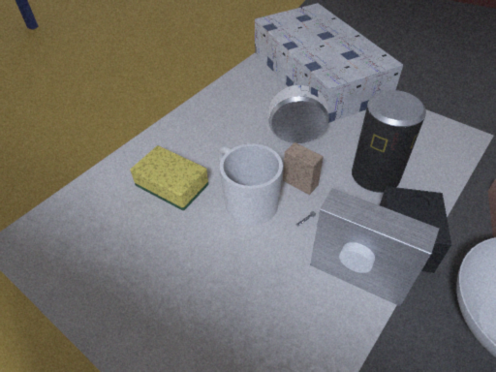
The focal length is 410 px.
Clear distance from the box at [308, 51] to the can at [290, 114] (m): 0.015
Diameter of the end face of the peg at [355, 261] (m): 0.033
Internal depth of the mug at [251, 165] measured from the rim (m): 0.070
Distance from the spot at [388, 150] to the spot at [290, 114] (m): 0.149
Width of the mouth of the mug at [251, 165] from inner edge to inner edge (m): 0.066
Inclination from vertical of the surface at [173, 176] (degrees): 90
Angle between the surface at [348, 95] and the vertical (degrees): 0
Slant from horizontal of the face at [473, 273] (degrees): 53
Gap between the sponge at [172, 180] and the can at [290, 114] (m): 0.118
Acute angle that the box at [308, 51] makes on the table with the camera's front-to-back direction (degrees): 25
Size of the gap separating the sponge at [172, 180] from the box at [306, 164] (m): 0.102
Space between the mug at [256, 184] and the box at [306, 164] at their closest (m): 0.022
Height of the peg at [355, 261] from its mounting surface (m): 0.011
